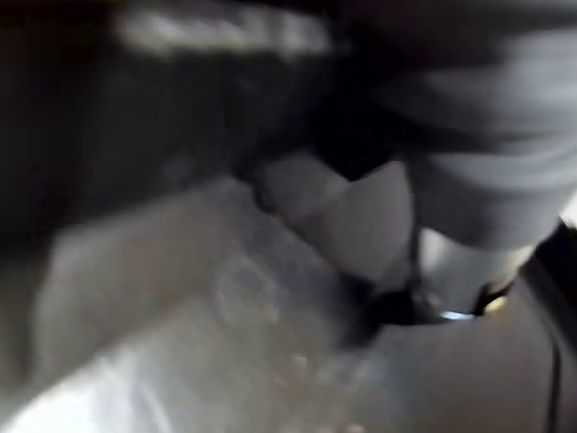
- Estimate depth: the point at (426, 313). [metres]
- 0.100 metres
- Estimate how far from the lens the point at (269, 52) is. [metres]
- 0.066 metres
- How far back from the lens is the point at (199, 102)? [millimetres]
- 71 millimetres
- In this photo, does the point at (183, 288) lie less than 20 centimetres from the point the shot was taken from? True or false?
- true
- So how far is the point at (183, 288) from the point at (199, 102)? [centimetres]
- 5.1 centimetres
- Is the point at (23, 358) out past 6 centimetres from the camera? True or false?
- true
